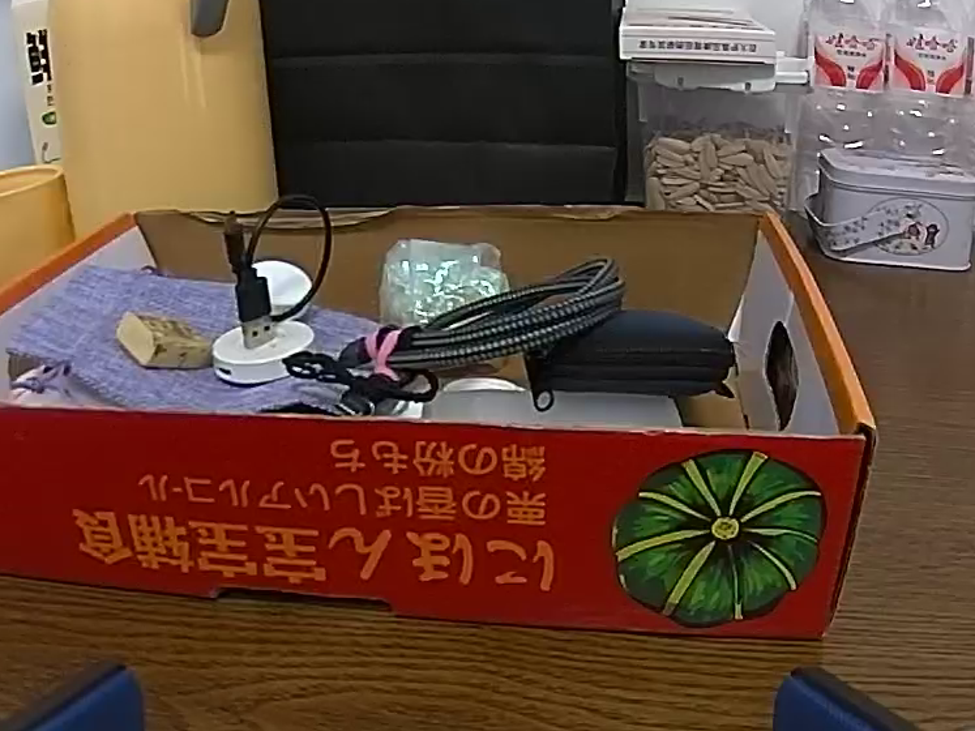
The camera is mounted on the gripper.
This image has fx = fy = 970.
(1) When pixel columns are numbered from the right, which object has the smaller column index, the black pouch or the white charger puck?
(a) the black pouch
(b) the white charger puck
Solution: (a)
(2) If a tool sweeps the white charger puck leftward in the camera image, does the white charger puck get closer to the black pouch?
(a) no
(b) yes
Solution: (a)
